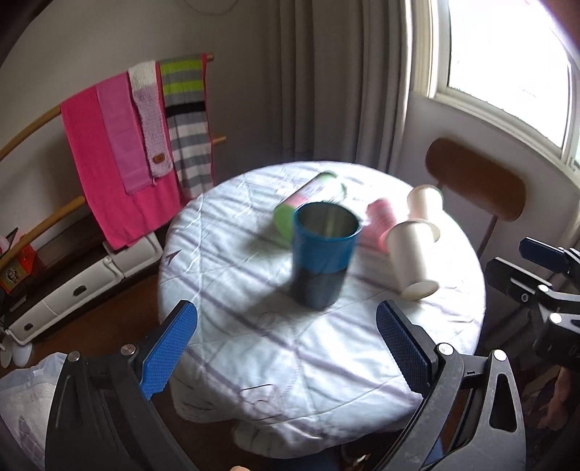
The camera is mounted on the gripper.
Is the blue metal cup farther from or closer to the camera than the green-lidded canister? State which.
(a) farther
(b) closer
b
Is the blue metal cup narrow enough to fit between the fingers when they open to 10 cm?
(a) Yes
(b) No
a
